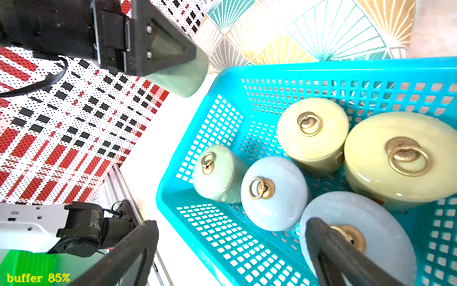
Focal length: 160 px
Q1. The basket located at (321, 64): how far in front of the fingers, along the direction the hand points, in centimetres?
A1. 15.8 centimeters.

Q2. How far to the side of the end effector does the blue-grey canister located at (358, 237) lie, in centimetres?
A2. Right: 10.2 centimeters.

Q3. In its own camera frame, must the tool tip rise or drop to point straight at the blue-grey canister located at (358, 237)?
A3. Down.

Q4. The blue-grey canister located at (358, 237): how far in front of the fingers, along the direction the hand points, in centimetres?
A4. 2.0 centimeters.

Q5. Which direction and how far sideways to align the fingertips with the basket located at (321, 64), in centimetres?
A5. Right: 11.4 centimeters.

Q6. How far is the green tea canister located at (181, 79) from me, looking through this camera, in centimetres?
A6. 20.4 centimeters.

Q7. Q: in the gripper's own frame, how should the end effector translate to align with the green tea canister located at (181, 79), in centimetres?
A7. Left: 6.2 centimeters, then up: 6.2 centimeters.

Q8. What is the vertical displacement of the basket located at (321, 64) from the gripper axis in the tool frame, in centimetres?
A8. Up: 7.8 centimeters.

